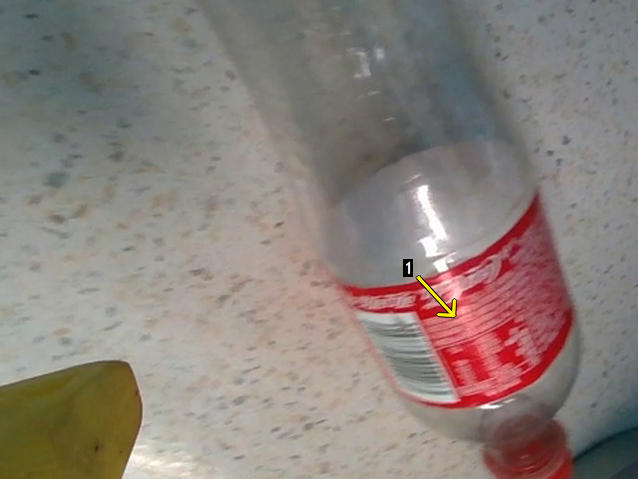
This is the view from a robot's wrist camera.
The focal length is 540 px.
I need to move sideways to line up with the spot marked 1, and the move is 13 mm to the right.
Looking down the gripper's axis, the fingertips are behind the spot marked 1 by 30 mm.
